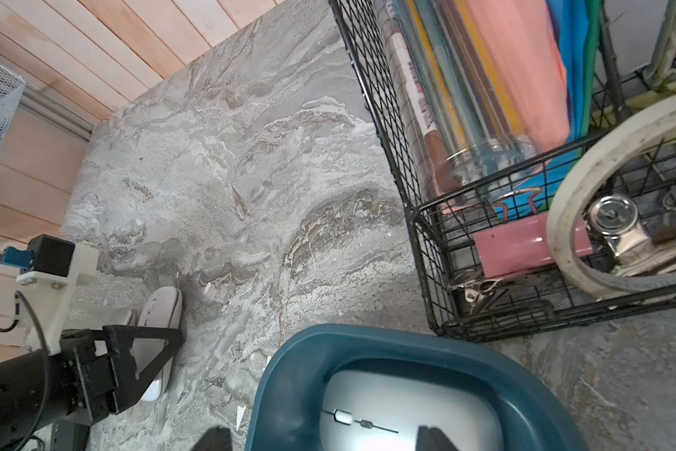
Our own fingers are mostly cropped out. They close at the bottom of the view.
> How far is the silver mouse at (462, 425) from where the fingertips are (centimeters)?
11.6
